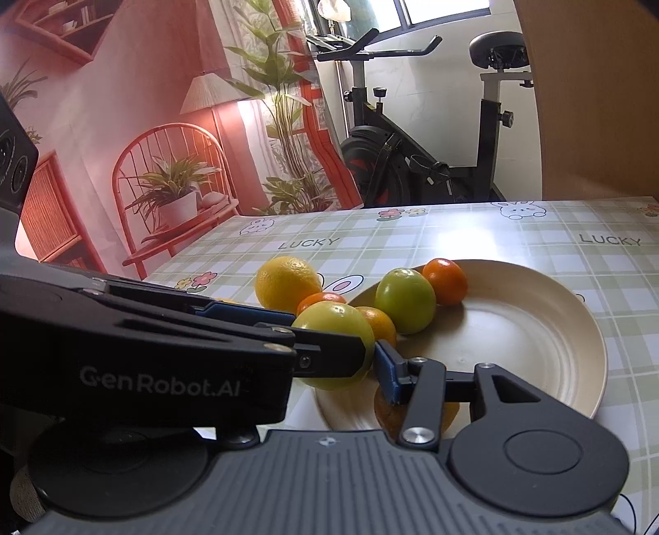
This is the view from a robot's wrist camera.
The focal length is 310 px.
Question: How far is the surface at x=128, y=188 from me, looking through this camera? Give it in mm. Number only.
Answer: 777

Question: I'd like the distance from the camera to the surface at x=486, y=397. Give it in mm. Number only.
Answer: 68

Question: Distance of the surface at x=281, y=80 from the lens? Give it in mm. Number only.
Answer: 1012

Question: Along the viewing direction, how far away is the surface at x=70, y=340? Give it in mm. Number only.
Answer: 39

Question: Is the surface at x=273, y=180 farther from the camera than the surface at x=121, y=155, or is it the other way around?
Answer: surface at x=273, y=180

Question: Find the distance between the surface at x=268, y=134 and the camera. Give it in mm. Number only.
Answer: 1077

